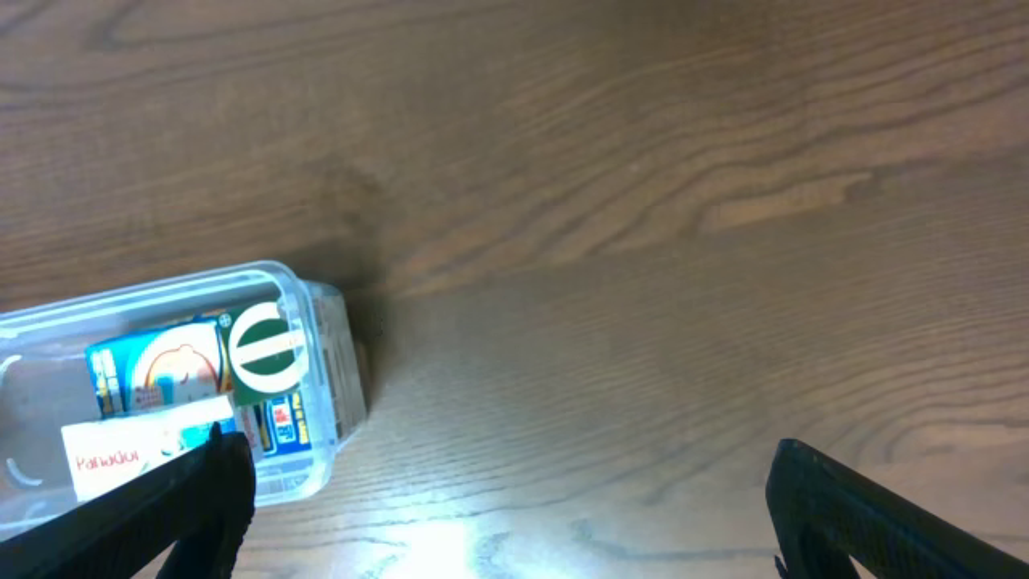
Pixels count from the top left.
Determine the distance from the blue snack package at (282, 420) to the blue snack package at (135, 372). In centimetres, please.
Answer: 10.6 centimetres.
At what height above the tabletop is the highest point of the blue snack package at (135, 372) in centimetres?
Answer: 6.1 centimetres.
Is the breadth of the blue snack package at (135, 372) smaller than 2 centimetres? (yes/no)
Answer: No.
